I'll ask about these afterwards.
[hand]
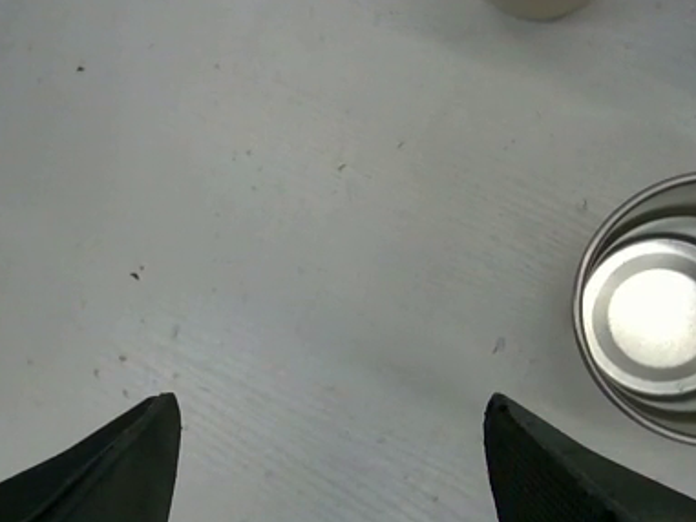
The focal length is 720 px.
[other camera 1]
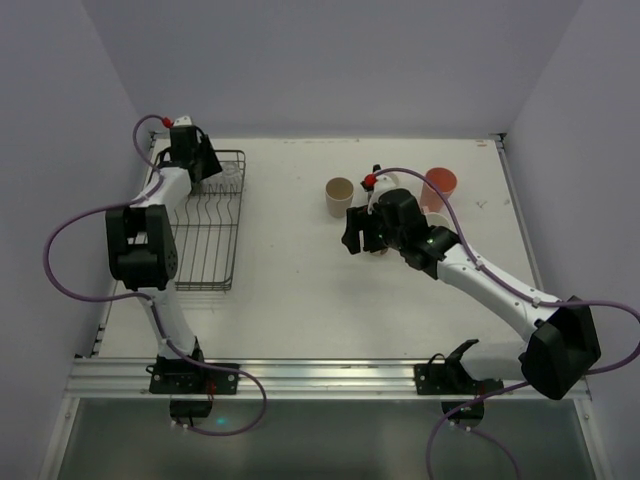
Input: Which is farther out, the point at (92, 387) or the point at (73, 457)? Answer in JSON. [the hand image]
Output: {"answer": "point at (92, 387)"}
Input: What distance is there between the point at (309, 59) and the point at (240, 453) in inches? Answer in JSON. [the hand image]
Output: {"answer_in": 7.0}
